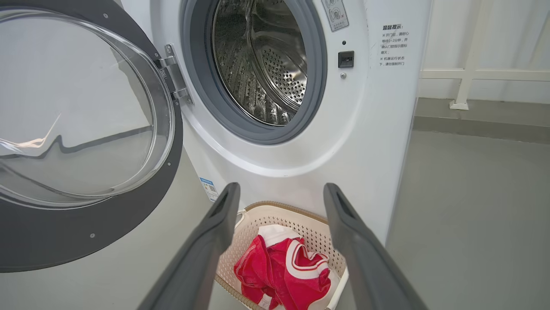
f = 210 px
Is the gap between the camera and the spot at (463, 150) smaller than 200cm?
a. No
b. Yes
b.

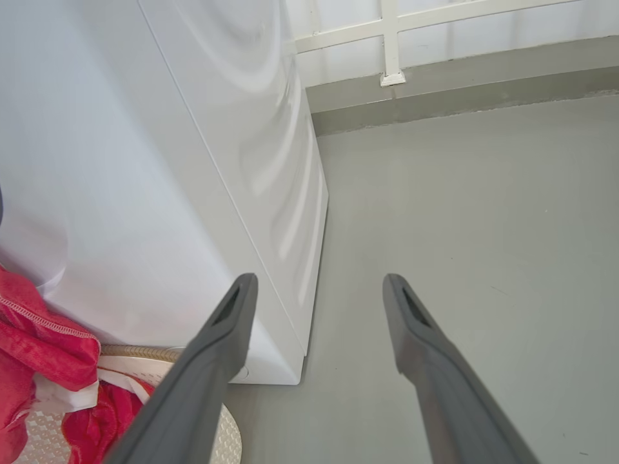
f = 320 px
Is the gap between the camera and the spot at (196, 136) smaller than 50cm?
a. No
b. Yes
b.

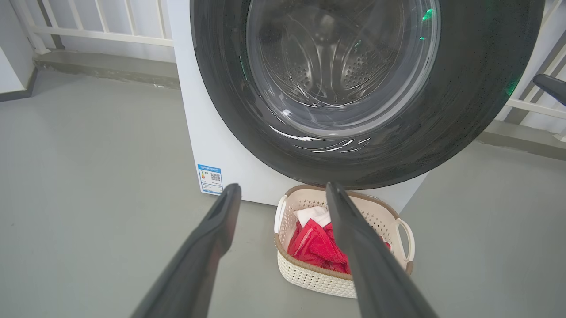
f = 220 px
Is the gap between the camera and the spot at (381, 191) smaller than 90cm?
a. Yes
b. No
a.

